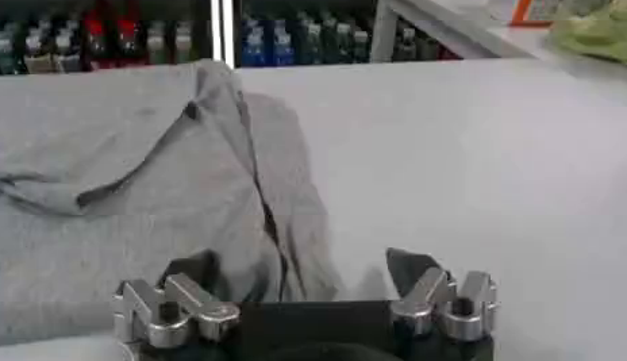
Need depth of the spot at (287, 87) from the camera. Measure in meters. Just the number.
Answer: 0.408
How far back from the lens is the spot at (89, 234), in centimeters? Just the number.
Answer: 23.6
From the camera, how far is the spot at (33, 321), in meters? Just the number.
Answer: 0.190
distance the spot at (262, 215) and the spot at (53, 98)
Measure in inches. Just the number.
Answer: 8.9
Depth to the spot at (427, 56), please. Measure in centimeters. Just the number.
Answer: 130.1
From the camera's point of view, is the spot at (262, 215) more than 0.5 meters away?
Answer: No.
